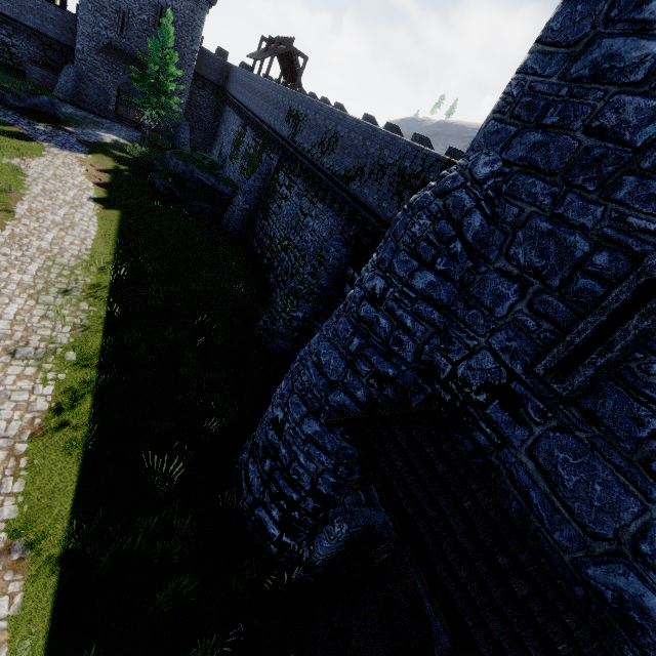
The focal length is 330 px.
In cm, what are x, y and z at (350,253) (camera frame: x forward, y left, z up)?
(1412, -95, 320)

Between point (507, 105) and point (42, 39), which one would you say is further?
point (42, 39)

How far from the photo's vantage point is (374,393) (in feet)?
22.3

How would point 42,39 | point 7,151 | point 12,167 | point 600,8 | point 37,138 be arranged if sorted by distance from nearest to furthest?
1. point 600,8
2. point 12,167
3. point 7,151
4. point 37,138
5. point 42,39

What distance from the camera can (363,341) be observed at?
6.88m

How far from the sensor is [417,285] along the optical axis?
20.1 ft

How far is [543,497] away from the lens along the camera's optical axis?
4.39m

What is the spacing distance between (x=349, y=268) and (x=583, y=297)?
10.2 meters

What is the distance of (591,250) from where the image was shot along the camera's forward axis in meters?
4.34

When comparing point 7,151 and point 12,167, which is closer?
point 12,167

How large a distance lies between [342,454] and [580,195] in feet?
21.0

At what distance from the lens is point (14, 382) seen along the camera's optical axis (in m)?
8.88

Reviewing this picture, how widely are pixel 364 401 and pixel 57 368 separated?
9.28 meters

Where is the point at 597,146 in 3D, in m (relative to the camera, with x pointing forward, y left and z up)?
(4.46, -3.66, 2.47)

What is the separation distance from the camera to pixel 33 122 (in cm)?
2372

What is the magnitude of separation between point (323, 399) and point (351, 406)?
0.76 m

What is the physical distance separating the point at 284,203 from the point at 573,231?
1844 centimetres

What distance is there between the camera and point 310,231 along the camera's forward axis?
17375 mm

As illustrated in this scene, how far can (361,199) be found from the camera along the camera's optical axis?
42.9 ft

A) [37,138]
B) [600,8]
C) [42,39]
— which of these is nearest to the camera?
[600,8]

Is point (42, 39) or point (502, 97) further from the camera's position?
point (42, 39)

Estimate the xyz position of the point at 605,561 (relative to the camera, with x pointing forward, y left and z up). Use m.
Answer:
(3.80, -3.21, -2.70)

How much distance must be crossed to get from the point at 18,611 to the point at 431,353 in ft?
28.7
